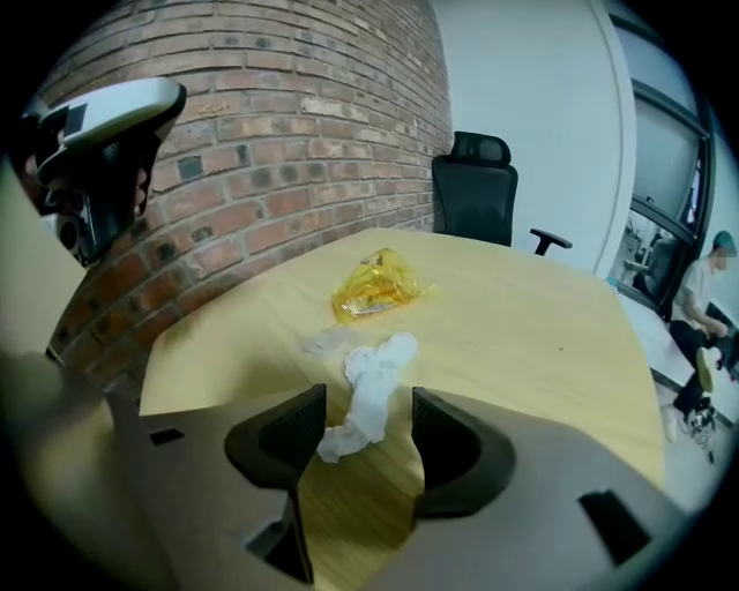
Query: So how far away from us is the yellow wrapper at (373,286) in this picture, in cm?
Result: Somewhere near 17.6 cm.
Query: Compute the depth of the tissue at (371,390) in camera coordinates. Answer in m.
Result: Maybe 0.122 m.
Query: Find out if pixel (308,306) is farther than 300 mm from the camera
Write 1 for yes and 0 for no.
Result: 0
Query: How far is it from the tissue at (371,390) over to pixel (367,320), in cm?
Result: approx 7.2 cm
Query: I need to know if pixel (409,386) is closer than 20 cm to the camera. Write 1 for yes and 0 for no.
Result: 1
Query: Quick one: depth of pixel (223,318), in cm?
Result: Maybe 21.2 cm.
